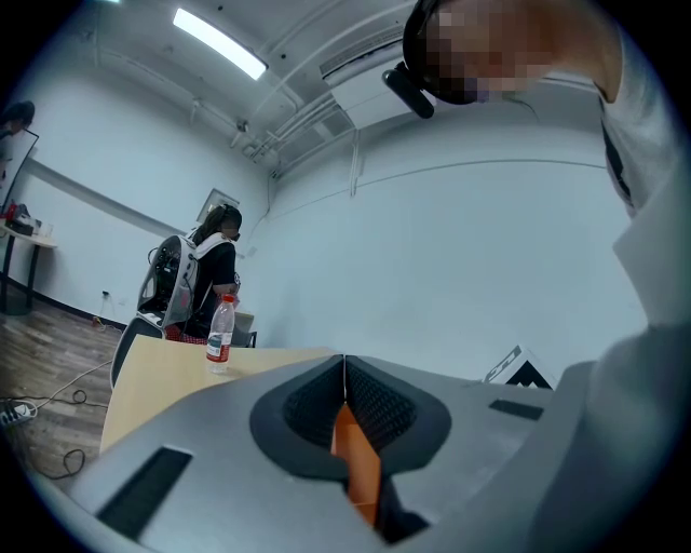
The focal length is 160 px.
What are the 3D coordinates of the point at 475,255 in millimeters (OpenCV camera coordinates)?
(733, -119, 777)

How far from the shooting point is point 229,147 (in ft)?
6.10

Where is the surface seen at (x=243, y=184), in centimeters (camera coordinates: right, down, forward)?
(-167.6, -151.2, 219.3)

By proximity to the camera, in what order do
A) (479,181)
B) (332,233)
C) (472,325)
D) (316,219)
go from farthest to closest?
(316,219) → (332,233) → (479,181) → (472,325)

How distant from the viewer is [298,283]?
5.020ft

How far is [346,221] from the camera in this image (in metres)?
1.41

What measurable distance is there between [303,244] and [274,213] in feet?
3.89

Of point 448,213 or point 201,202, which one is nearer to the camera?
point 448,213

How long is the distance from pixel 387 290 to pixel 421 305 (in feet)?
0.78

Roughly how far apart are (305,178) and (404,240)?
1918 mm

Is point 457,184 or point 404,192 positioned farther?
point 404,192

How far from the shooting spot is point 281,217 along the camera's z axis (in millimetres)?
2166

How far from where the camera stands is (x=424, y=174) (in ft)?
3.58

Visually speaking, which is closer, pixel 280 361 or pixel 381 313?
pixel 280 361

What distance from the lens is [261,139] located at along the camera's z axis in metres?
1.89

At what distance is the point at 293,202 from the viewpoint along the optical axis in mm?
2104

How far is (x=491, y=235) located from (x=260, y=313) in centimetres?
223.2

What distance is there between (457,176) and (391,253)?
0.77 metres

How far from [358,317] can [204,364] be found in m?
0.88

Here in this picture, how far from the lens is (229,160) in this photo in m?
1.92

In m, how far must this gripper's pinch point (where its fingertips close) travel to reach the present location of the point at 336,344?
1.09

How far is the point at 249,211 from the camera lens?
7.709 ft

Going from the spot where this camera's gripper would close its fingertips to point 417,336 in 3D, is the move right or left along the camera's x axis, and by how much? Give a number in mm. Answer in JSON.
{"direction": "right", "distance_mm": 389}

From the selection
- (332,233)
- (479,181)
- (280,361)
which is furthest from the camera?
(332,233)

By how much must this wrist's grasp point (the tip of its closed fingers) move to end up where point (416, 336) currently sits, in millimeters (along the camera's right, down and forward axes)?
(384, 283, 730)

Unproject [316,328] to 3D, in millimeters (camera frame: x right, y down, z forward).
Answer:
(-232, 418, 1248)

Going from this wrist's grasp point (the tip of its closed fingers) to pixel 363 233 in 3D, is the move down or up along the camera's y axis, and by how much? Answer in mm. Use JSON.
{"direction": "up", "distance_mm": 392}
